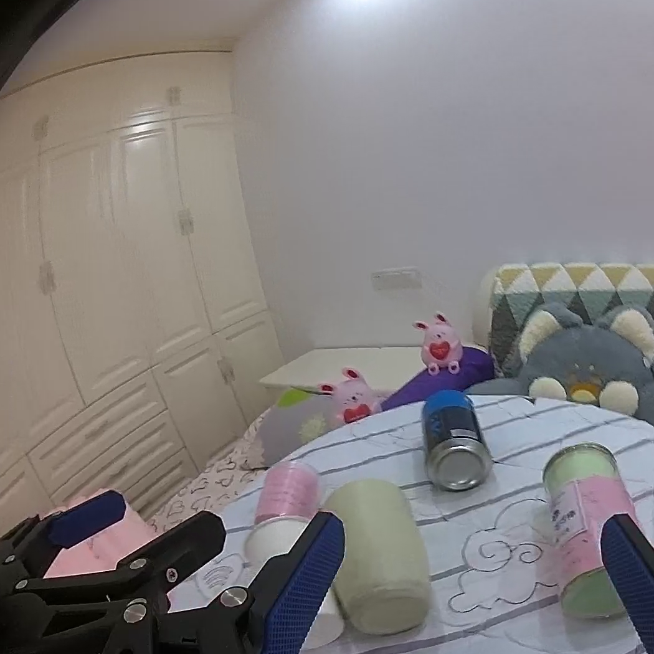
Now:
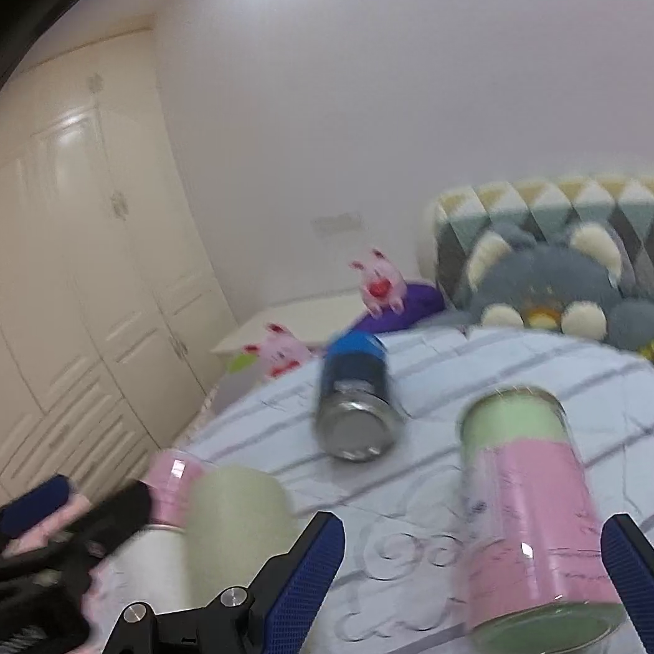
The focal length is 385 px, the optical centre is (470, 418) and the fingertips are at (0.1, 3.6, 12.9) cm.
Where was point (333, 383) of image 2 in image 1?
[446, 427]
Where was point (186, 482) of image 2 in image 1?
[305, 488]
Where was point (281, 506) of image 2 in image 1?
[409, 515]
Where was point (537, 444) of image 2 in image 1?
[604, 479]
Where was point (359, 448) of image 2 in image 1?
[462, 480]
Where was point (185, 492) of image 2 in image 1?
[303, 495]
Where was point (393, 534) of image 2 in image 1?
[490, 542]
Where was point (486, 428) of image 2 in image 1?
[569, 468]
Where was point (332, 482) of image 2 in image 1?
[433, 504]
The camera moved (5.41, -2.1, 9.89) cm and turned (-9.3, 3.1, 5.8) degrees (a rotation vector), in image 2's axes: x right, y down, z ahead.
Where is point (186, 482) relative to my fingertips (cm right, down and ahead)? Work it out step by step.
In image 1: (305, 488)
Lens distortion: too large to triangulate
Depth ≈ 24.4 cm
Right of the camera ≈ -22.8 cm
Down from the camera ≈ 5.1 cm
Offset = (right, down, depth) - fingertips = (-22.8, 5.1, 24.4) - (0.1, 3.6, 12.9) = (-22.9, 1.5, 11.5) cm
Would the fingertips close on that exact spot? no
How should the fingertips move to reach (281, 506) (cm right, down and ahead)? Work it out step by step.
In image 1: (409, 515)
Lens distortion: too large to triangulate
Depth ≈ 20.6 cm
Right of the camera ≈ -11.3 cm
Down from the camera ≈ 5.2 cm
Offset = (right, down, depth) - fingertips = (-11.3, 5.2, 20.6) - (0.1, 3.6, 12.9) = (-11.4, 1.6, 7.7) cm
Would the fingertips close on that exact spot? no
